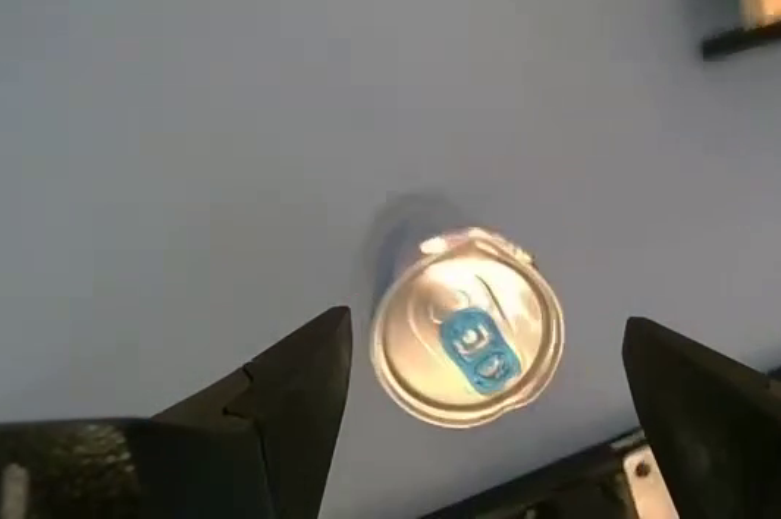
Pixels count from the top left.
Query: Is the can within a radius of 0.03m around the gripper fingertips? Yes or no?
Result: Yes.
